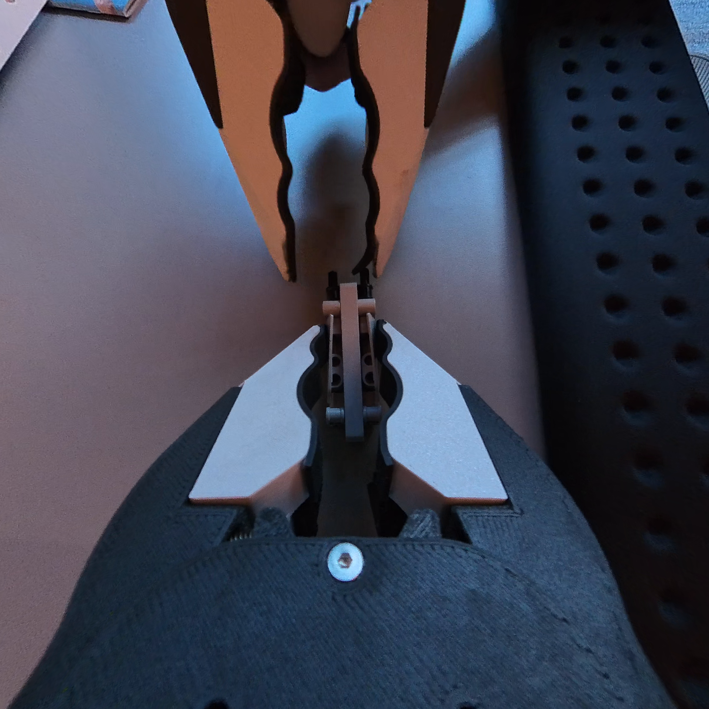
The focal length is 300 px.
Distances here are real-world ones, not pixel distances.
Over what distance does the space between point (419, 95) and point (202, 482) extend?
0.480 ft

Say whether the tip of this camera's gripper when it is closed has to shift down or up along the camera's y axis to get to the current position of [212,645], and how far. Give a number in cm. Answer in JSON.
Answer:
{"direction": "down", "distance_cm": 5.5}

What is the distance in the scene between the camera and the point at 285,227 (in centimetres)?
13.1

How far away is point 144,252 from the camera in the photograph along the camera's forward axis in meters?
0.175

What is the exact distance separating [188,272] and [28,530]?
0.142 m

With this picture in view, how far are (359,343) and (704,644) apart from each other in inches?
6.03

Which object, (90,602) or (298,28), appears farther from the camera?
(298,28)

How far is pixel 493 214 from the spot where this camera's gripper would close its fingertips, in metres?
0.106

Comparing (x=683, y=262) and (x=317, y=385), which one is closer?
(x=317, y=385)

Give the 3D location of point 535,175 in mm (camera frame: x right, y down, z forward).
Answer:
(98, -97, 161)

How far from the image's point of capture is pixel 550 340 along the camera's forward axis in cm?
13.9

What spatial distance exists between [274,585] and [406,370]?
0.069 metres

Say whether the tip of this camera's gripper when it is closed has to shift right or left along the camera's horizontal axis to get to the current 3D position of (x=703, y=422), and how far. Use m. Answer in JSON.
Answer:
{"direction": "right", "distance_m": 0.136}

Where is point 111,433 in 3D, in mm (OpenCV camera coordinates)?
(-119, 39, 146)

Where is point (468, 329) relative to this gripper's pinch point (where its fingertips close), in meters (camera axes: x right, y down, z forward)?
(0.059, 0.002, 0.000)

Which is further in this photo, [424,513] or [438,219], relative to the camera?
[438,219]

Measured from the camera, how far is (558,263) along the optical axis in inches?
5.64

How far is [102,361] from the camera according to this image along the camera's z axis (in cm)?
15.7

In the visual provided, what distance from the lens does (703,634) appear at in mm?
98

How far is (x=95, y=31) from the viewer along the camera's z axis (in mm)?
233

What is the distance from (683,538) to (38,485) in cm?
26.8

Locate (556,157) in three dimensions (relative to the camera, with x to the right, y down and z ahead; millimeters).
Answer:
(106, -103, 156)

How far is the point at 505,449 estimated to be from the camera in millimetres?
73

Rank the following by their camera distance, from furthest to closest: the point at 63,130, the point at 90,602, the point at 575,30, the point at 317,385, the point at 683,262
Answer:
the point at 63,130
the point at 575,30
the point at 683,262
the point at 317,385
the point at 90,602

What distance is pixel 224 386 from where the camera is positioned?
0.150 m

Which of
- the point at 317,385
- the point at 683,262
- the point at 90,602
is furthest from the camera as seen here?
the point at 683,262
